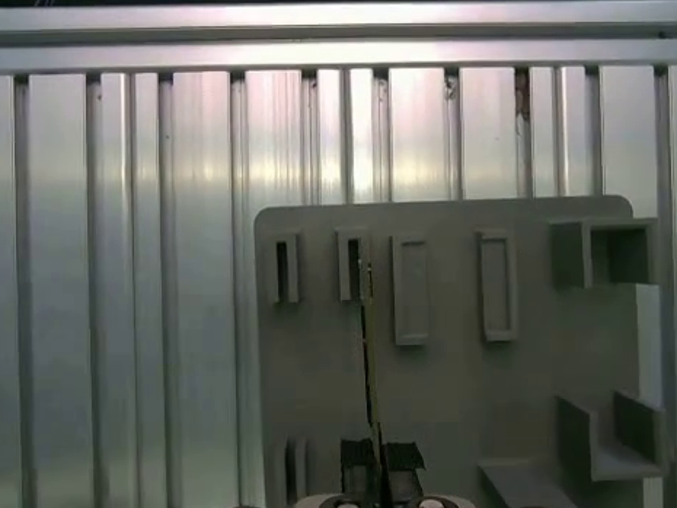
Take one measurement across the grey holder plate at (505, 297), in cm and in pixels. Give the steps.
Physical size ≈ 20.4 cm
Opposite edges: (261, 378), (636, 366)
Size in the image = √((636 - 261)² + (378 - 366)²) = 375 px
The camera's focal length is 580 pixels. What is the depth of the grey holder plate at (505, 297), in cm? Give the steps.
Distance = focal length × physical size / size in the image = 580 × 20.4 / 375 = 31.6 cm
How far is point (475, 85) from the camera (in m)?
0.321
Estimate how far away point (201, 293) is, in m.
0.318
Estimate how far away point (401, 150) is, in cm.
32.0
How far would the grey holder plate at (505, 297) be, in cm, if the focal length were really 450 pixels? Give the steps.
Distance = focal length × physical size / size in the image = 450 × 20.4 / 375 = 24.5 cm
